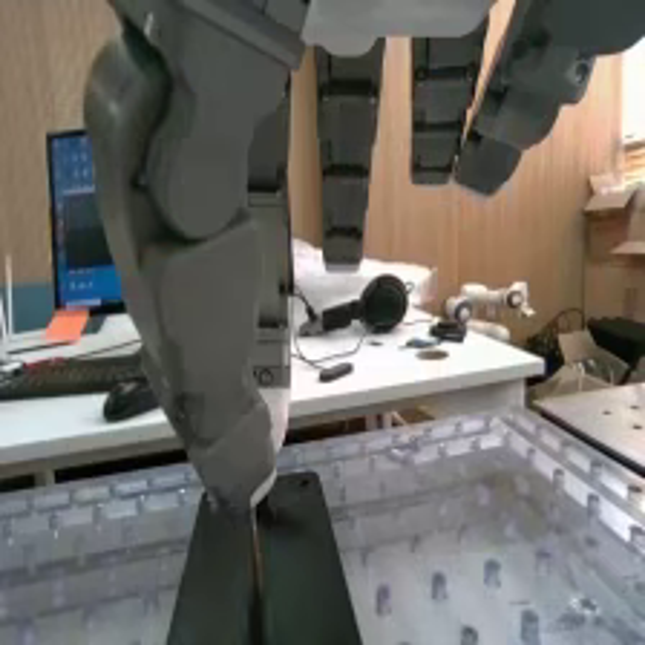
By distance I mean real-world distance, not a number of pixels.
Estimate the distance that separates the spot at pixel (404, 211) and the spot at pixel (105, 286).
198.2 cm.
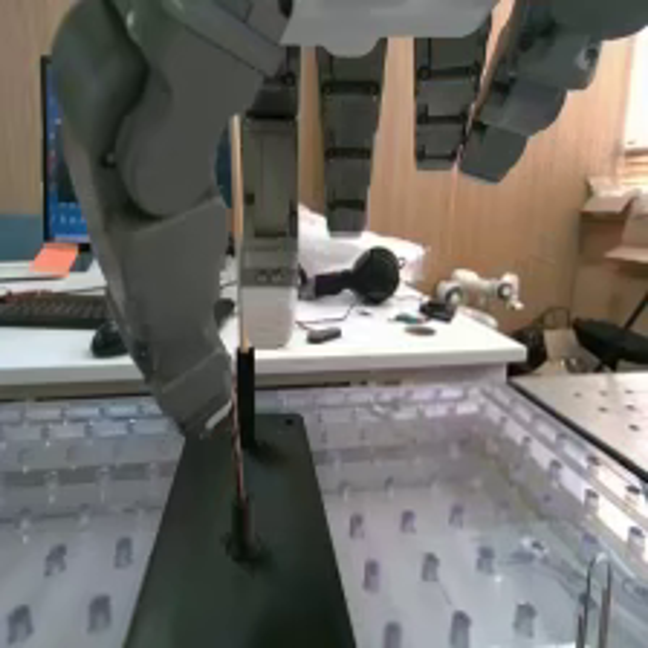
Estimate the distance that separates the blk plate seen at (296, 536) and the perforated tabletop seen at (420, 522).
6.2 cm.
